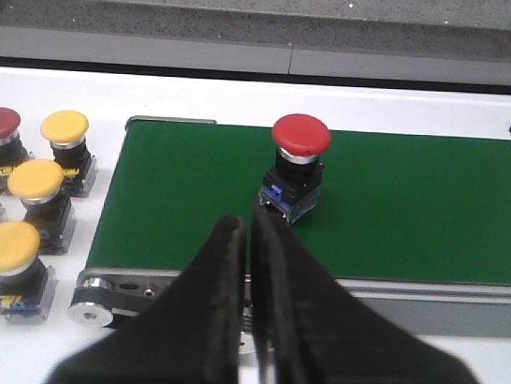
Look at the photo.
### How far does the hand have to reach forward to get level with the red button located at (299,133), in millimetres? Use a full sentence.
For the fingertips to be even with the red button located at (299,133), the arm must advance 179 mm.

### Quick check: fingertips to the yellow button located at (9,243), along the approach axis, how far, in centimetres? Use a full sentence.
The approach depth from the fingertips to the yellow button located at (9,243) is about 16.7 cm.

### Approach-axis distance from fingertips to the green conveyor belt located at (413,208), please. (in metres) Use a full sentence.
The green conveyor belt located at (413,208) lies ahead of the gripper tips, along the gripper axis, by 0.216 m.

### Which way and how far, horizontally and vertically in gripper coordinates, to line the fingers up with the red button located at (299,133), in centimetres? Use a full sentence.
The in-plane displacement from the gripper axis to the red button located at (299,133) amounts to 3.6 cm right and 2.7 cm down.

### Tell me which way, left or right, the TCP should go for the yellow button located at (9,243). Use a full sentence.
In the photo, the yellow button located at (9,243) is found to the left of the gripper.

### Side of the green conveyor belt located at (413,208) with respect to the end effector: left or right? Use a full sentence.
Relative to my fingers, the green conveyor belt located at (413,208) is on my right.

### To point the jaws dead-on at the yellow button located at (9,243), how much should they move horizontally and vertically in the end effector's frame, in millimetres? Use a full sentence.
The in-plane displacement from the gripper axis to the yellow button located at (9,243) amounts to 153 mm left and 99 mm down.

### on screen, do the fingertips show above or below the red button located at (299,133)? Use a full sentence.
The fingertips appear below the red button located at (299,133) in the shot.

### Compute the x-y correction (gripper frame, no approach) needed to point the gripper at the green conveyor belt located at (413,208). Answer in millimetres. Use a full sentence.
To center the green conveyor belt located at (413,208) on the tool axis, the gripper moves 131 mm right and 102 mm down.

